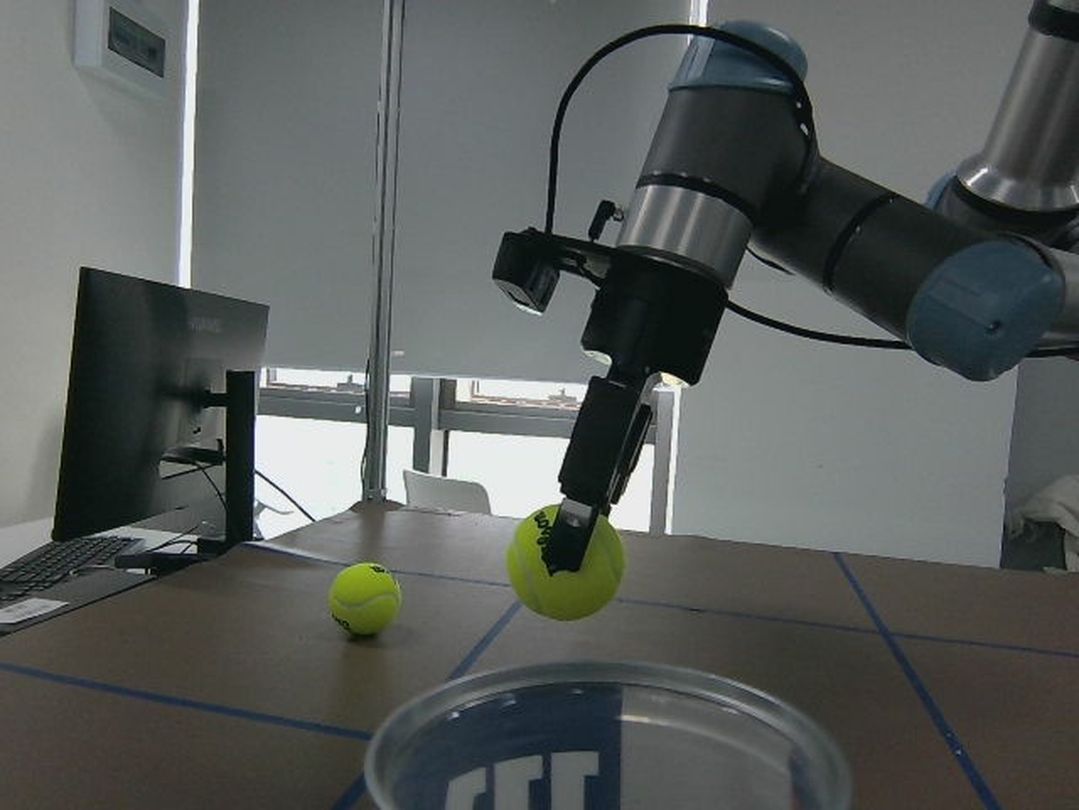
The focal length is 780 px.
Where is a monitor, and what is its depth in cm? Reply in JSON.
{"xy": [166, 358], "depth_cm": 105.8}
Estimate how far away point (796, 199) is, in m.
0.463
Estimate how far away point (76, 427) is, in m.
0.893
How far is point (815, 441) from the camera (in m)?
2.490
